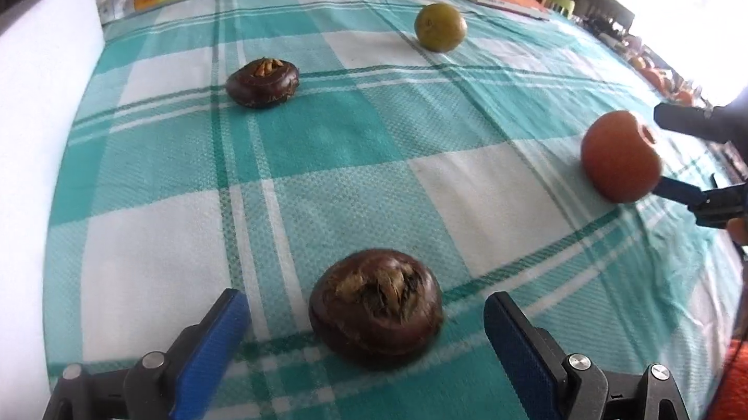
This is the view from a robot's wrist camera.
1. So the gripper opens to 98 mm. Is the dark fruit @ (x=374, y=306) too wide for it?
no
2. In the photo, is the red apple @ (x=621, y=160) further right or further left than the dark fruit @ (x=374, y=306)?
right
3. On the image's horizontal axis, does the red apple fall left or right of the yellow-green fruit @ (x=438, y=26)?
right
4. hey, quick one: if someone slid the red apple over to the yellow-green fruit @ (x=438, y=26), would it be getting closer to the camera or farther from it?
farther
5. versus the yellow-green fruit @ (x=438, y=26), is the dark fruit @ (x=374, y=306) farther or closer in camera depth?
closer
6. Does the dark fruit @ (x=374, y=306) need to move down or up in the image so that it reaches the yellow-green fruit @ (x=438, y=26)?
up
